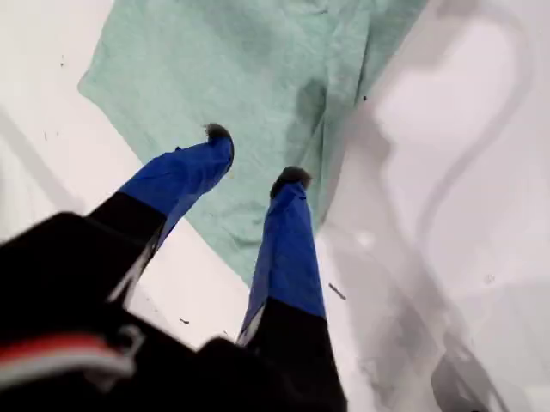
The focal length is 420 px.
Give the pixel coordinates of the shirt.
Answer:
(259, 69)

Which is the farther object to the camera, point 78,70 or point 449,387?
point 78,70

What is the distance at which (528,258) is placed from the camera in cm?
25.1

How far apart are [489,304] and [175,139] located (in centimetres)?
25.9

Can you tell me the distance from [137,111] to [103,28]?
0.079 meters

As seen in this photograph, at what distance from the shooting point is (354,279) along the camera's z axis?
30.5 cm

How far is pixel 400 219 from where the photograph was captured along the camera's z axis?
28.1 cm

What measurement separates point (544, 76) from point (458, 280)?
0.128 metres

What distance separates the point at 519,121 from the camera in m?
0.242

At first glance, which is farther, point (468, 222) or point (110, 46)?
point (110, 46)

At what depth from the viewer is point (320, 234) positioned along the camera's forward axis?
312 mm

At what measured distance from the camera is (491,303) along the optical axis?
264 mm

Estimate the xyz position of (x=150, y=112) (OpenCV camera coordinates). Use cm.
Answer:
(-10.3, -8.0, 36.0)

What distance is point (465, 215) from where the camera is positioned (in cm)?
26.2

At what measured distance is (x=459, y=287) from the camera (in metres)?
0.271

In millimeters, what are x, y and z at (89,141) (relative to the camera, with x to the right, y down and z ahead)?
(-176, -63, 410)

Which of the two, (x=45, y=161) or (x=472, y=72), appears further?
(x=45, y=161)

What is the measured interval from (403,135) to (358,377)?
0.181 metres
